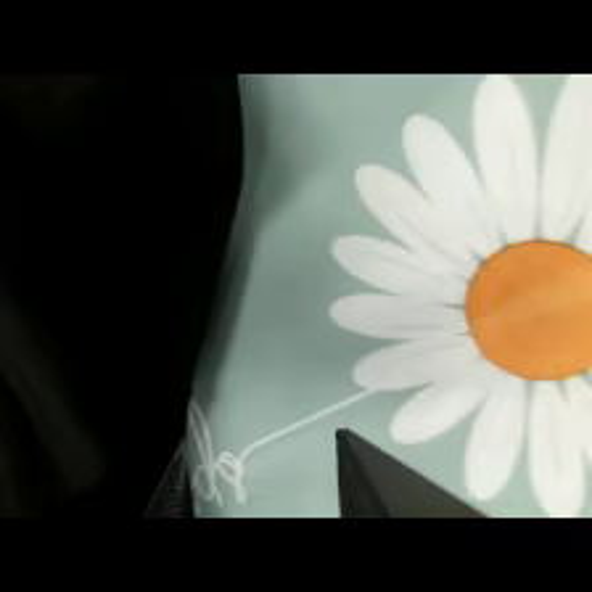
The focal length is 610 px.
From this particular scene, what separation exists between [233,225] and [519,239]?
9.1 centimetres

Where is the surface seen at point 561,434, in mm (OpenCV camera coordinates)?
(86, 30, 171)

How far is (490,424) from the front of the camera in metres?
0.18

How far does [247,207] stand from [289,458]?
92 millimetres

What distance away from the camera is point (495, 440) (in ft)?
0.59

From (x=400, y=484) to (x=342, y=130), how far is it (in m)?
0.10

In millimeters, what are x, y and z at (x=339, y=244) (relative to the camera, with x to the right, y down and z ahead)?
(26, -26, 189)

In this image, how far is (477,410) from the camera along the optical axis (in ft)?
0.59

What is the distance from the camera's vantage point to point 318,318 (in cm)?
20.2

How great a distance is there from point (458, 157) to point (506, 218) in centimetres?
2.1

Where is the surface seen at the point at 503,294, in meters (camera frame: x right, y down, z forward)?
(0.066, -0.009, 0.163)

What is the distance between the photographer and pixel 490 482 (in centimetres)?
18.5

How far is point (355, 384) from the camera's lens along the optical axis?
7.90 inches

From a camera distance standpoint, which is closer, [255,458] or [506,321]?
[506,321]

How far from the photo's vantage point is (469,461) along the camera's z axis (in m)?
0.19

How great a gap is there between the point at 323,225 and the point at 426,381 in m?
0.06

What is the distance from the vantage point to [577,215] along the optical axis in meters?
0.15

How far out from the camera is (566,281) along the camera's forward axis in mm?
154

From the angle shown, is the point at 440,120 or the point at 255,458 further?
the point at 255,458

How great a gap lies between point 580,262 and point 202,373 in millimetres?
134
